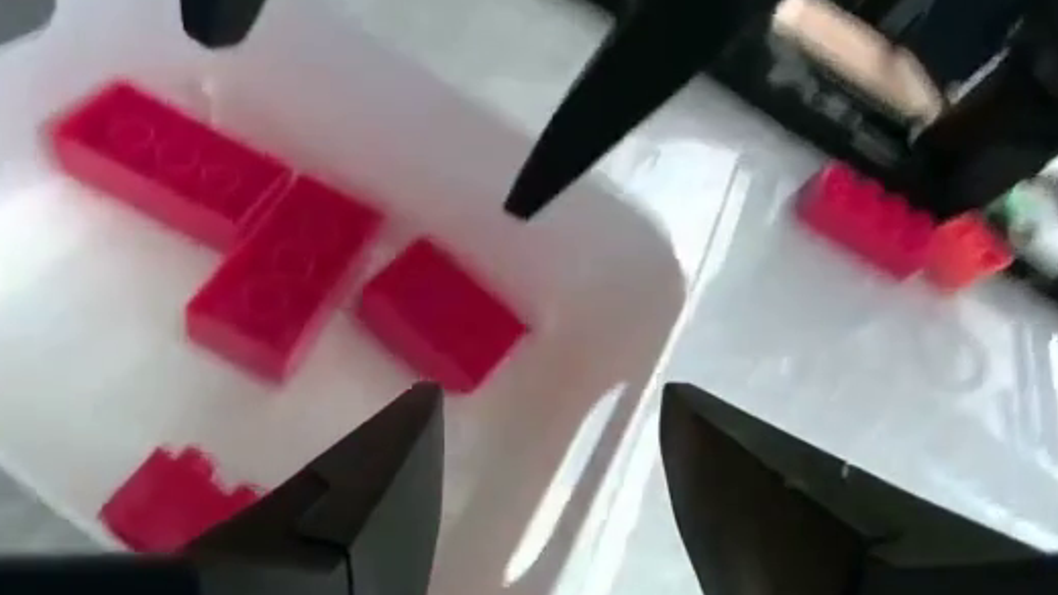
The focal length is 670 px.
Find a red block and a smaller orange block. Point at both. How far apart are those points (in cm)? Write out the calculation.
Red block: at (137, 149), depth ≈ 20.9 cm
Smaller orange block: at (971, 255), depth ≈ 34.2 cm
Offset across the image ≈ 36.1 cm
Depth offset = 34.2 - 20.9 = 13.3 cm
Total distance = sqrt(offset across the image^2 + depth offset^2) = sqrt(36.1^2 + 13.3^2) = 38.5 cm
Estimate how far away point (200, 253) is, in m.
0.219
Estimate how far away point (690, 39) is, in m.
0.078
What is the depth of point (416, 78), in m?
0.208
